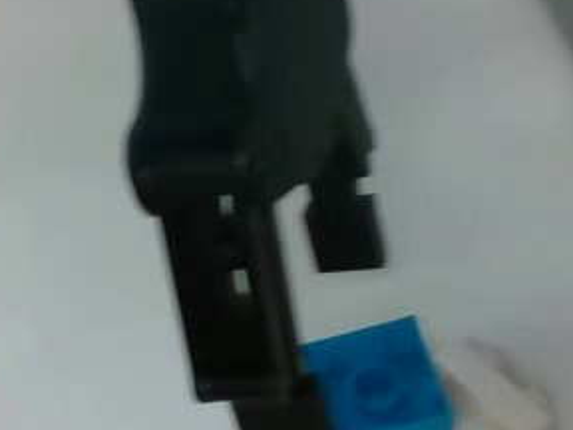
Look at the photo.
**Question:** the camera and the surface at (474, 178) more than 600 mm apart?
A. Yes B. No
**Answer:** B.

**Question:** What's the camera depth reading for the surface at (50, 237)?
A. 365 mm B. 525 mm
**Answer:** A.

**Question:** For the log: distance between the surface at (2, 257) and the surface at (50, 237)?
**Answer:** 16 mm

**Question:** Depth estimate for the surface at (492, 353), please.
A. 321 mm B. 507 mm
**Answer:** A.

